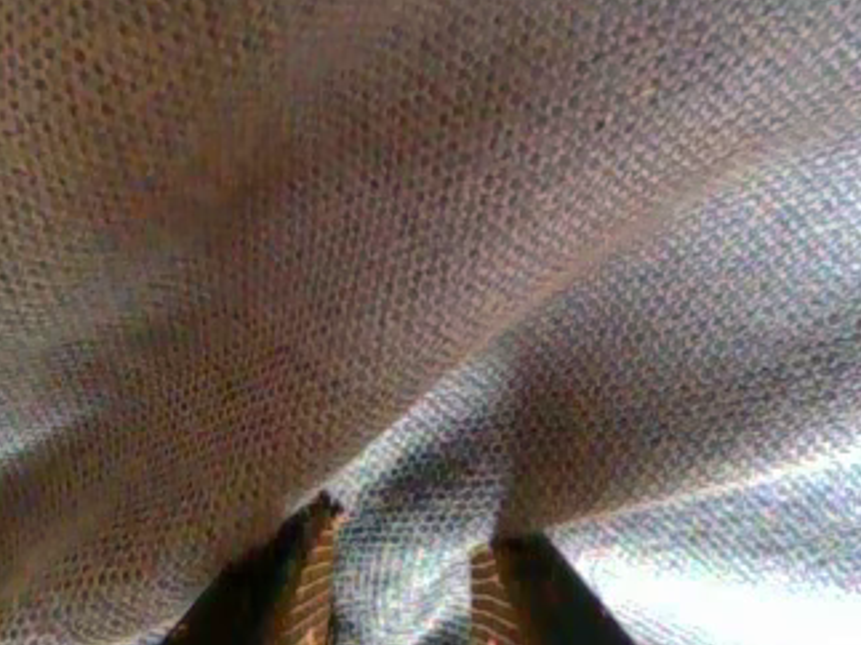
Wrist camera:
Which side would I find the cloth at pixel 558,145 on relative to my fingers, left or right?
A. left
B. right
B.
